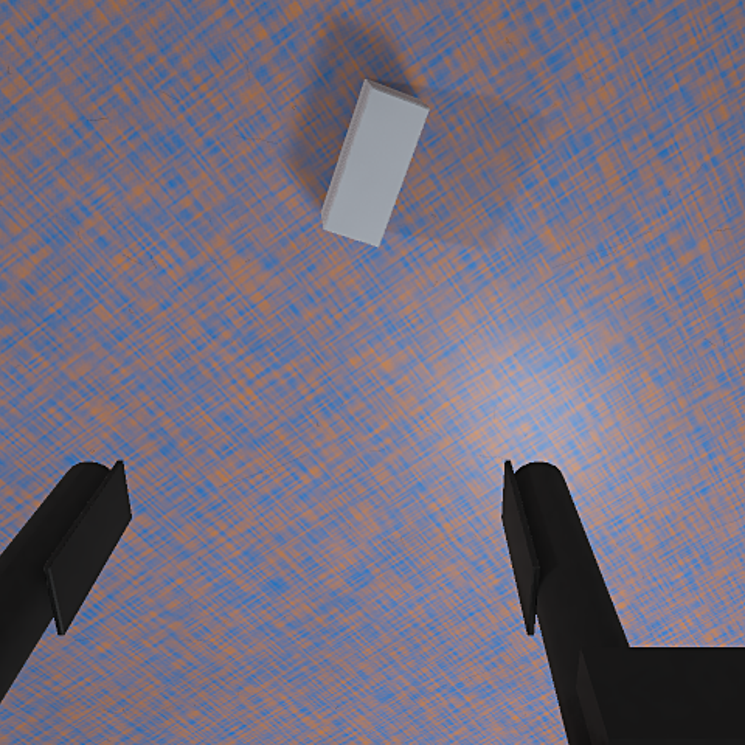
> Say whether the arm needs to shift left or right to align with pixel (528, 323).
Right!
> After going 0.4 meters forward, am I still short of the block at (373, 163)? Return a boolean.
false
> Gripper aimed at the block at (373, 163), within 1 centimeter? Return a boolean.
false
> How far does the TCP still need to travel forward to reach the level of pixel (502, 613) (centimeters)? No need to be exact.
About 29 centimeters along the axis.
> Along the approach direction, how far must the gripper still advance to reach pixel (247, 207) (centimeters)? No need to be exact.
About 25 centimeters along the axis.
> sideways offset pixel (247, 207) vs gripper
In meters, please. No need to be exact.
Just about 0.06 meters left.
